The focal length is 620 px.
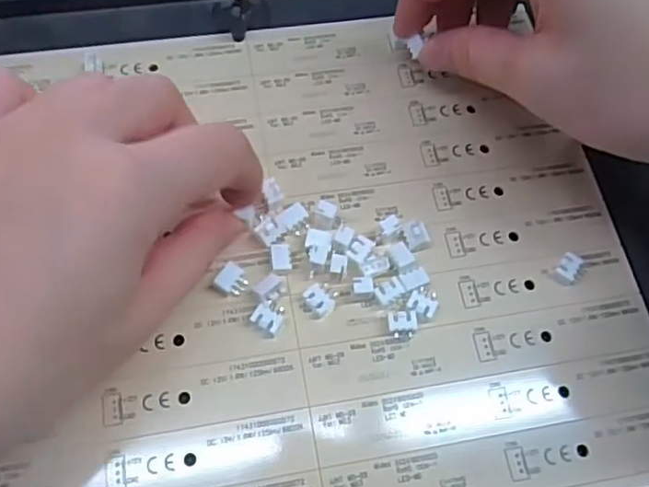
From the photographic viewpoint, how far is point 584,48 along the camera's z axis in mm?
185

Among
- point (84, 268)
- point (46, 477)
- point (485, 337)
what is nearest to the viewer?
point (84, 268)

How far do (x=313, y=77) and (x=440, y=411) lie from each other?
146 mm

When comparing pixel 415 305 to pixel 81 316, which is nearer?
pixel 81 316

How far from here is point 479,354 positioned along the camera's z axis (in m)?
0.224

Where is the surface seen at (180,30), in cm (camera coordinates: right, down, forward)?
(-6.4, -9.4, 27.5)

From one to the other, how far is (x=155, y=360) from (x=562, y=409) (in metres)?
0.143

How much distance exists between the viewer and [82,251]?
0.493 feet

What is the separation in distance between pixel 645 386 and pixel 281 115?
0.566 ft

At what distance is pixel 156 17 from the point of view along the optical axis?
0.275 metres

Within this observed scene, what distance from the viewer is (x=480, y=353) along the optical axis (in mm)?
224

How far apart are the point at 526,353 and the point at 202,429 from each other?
11.7 centimetres

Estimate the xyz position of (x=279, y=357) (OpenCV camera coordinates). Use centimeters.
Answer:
(-1.6, 4.0, 21.8)

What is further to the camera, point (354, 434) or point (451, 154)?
point (451, 154)

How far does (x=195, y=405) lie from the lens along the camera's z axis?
21.0cm

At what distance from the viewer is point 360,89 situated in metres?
0.266

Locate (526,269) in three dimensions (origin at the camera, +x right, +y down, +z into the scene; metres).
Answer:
(0.077, 0.010, 0.238)

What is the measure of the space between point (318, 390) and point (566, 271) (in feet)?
0.336

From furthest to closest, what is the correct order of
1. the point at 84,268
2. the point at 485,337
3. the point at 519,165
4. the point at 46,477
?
the point at 519,165 > the point at 485,337 > the point at 46,477 > the point at 84,268

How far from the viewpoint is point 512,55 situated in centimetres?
20.6

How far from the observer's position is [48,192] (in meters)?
0.148

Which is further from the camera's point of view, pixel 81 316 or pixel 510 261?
pixel 510 261

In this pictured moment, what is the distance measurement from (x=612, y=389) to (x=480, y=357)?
4.8 cm
